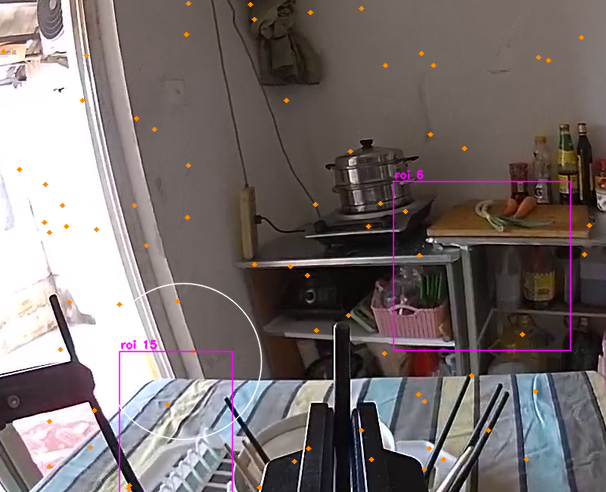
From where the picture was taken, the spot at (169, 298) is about 1.38 m away.
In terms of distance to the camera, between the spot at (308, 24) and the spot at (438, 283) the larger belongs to the spot at (308, 24).
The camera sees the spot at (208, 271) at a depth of 1.45 m.
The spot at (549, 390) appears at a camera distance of 0.52 m.
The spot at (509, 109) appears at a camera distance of 1.42 m.
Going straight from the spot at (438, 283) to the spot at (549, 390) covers 0.79 m.
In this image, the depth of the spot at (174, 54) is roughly 1.34 m.
